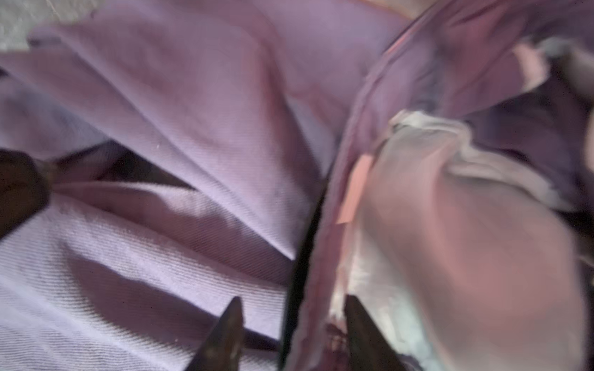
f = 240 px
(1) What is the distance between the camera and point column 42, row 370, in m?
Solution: 0.130 m
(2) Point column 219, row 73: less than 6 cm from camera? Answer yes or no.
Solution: No
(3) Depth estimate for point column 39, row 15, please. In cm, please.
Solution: 15.6 cm
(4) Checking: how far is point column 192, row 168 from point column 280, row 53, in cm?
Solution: 7.8 cm
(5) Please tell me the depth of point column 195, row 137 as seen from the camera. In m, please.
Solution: 0.120 m
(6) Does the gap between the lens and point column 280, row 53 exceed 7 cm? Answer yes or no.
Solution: Yes
